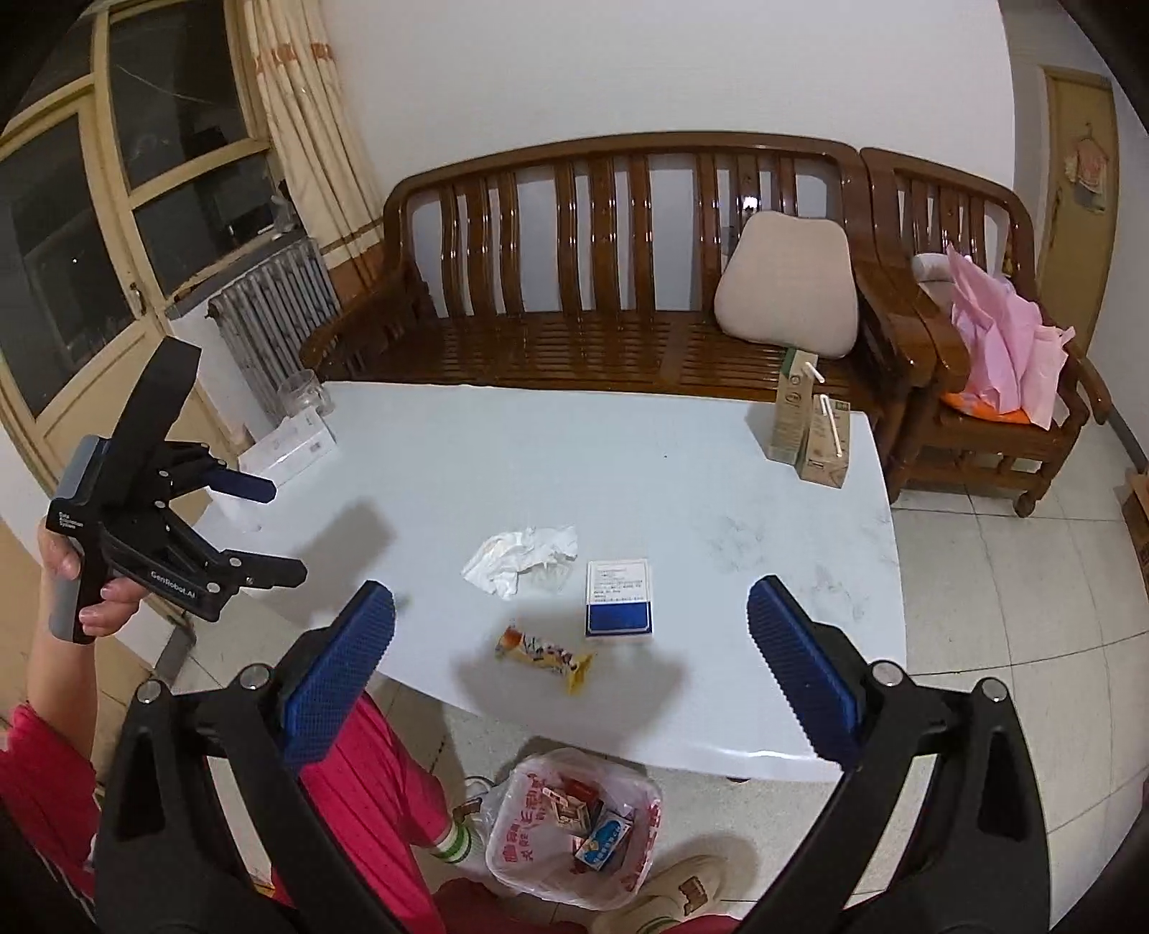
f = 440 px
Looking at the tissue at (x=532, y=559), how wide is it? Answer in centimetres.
6

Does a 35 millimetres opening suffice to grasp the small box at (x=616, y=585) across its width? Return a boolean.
False

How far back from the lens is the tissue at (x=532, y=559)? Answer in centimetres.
42

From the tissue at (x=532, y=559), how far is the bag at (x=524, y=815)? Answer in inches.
18

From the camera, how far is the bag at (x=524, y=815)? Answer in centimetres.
51

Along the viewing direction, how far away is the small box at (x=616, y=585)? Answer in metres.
0.40

